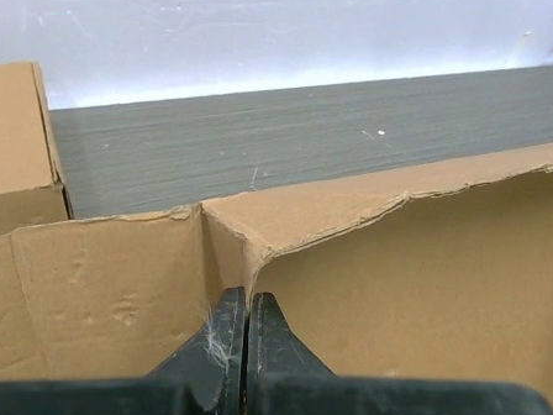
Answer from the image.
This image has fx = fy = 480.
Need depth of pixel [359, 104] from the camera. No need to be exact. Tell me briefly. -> Depth: 57 cm.
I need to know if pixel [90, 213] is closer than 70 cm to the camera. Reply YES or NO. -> YES
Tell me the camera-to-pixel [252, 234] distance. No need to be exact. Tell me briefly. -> The depth is 13 cm.
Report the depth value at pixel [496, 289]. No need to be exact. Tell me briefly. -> 20 cm, roughly.
